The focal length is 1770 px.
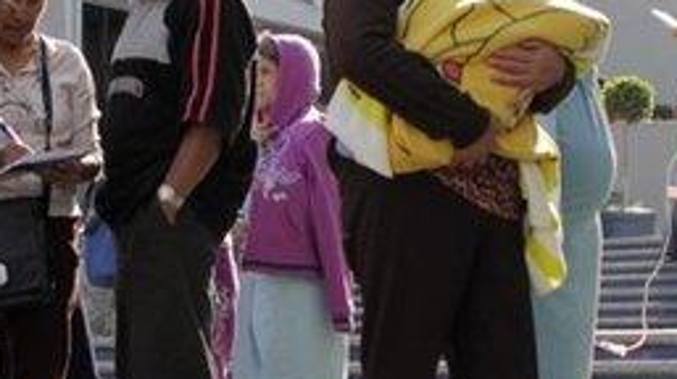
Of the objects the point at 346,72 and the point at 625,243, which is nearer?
the point at 346,72

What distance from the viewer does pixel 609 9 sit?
33471 mm

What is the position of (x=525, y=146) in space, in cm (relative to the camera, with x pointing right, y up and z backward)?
(44, 10, -423)

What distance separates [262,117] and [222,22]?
1960mm

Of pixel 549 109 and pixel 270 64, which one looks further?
pixel 270 64

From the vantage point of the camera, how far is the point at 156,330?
192 inches

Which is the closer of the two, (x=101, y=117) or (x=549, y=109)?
(x=549, y=109)

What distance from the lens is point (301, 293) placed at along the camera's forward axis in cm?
661

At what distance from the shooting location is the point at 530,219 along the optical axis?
4254mm

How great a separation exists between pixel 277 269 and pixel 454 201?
2.49m

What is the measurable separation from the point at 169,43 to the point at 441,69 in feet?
3.54

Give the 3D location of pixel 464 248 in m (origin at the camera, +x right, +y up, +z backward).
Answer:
(0.29, -0.14, -4.14)

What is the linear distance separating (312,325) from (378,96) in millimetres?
2579

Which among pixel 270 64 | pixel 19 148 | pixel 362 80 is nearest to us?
pixel 362 80

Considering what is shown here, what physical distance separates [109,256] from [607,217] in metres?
14.8

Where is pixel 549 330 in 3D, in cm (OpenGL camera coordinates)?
(56, -38, -477)

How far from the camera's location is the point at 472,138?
160 inches

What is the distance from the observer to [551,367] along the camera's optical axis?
15.6 feet

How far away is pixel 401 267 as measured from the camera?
13.5 feet

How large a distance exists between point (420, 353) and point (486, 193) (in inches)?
16.2

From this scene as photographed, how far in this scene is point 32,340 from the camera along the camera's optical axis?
5.13m

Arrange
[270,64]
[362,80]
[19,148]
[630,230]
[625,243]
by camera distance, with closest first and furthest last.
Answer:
[362,80] < [19,148] < [270,64] < [625,243] < [630,230]

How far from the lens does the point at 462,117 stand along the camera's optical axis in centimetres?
404
